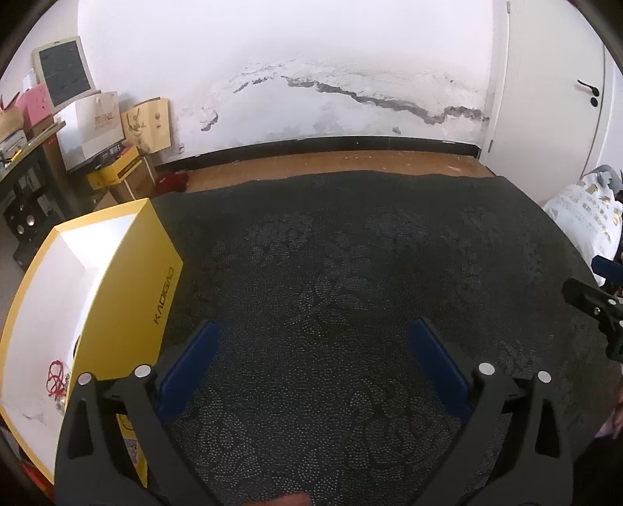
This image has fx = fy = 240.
**Question:** Where along the depth axis is the cloth-covered bench @ (351, 253), counting from the camera?
**Answer:** 11.3 inches or so.

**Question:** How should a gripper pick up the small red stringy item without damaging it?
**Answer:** Pinch it gently and lift it slowly so the strands don't snag or get pulled.

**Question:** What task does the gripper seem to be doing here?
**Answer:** It seems to be working at a cloth-covered surface, perhaps moving small items into or out of a box, though the exact task isn't clear.

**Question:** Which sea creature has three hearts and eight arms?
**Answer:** An octopus

**Question:** Give me the range from the camera to the spot @ (117, 280).
**Answer:** The spot @ (117, 280) sits about 6.0 inches away.

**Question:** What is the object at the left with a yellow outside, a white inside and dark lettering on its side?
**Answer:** It is an open cardboard box.

